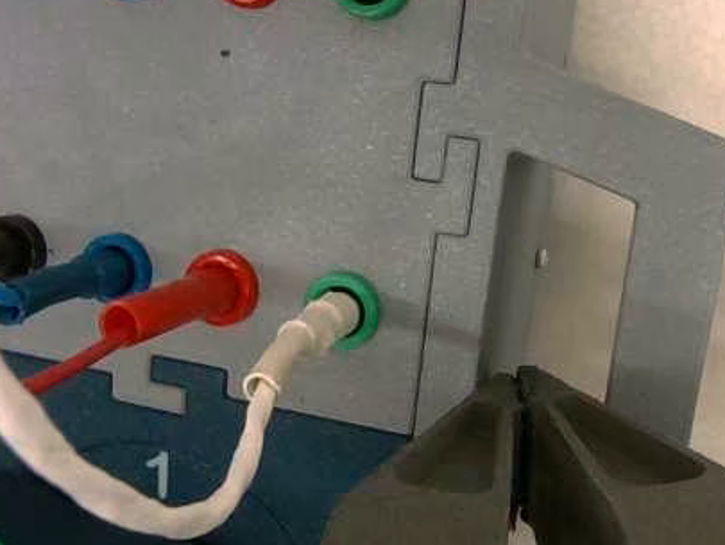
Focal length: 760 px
the point at (x=315, y=398) z distance from camera (centimetres) = 14.2
the point at (x=657, y=92) distance from viewpoint (centimetres) = 19.2
measured depth of the grey handle cutout near (x=580, y=264) (centimetres) = 20.5
the point at (x=541, y=458) vs the point at (x=61, y=183) closest = point at (x=541, y=458)
